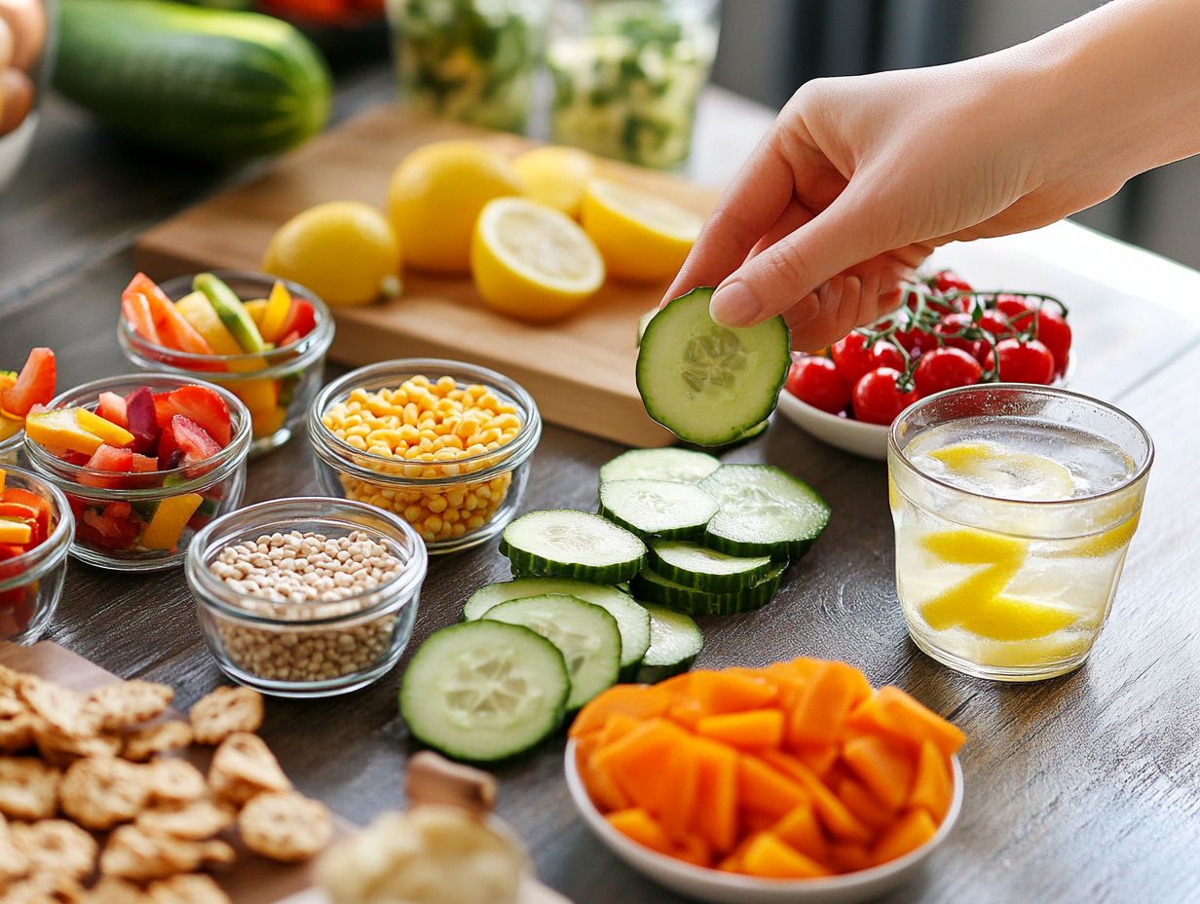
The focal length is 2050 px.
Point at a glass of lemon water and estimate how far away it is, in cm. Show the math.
Location: (1013, 523)
Opposite edges: (992, 677), (1032, 387)
Size in pixels = sqrt((1032 - 992)^2 + (677 - 387)^2) = 293 px
Actual size: about 9.5 cm
Depth = focal length * actual size / size in pixels = 2050 * 9.5 / 293 = 66.5 cm
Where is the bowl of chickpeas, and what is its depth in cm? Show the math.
Location: (429, 447)
Opposite edges: (309, 416), (527, 473)
Size in pixels = sqrt((527 - 309)^2 + (473 - 416)^2) = 225 px
Actual size: about 8.1 cm
Depth = focal length * actual size / size in pixels = 2050 * 8.1 / 225 = 73.8 cm
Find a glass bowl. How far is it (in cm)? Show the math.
Location: (314, 625)
Opposite edges: (198, 609), (419, 597)
Size in pixels = sqrt((419 - 198)^2 + (609 - 597)^2) = 221 px
Actual size: about 7.0 cm
Depth = focal length * actual size / size in pixels = 2050 * 7.0 / 221 = 64.9 cm
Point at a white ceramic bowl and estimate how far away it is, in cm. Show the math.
Location: (858, 429)
Opposite edges: (801, 429), (1069, 381)
Size in pixels = sqrt((1069 - 801)^2 + (429 - 381)^2) = 272 px
Actual size: about 10.5 cm
Depth = focal length * actual size / size in pixels = 2050 * 10.5 / 272 = 79.1 cm
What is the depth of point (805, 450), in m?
0.81
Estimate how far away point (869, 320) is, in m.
0.79
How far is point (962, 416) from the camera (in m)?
0.69
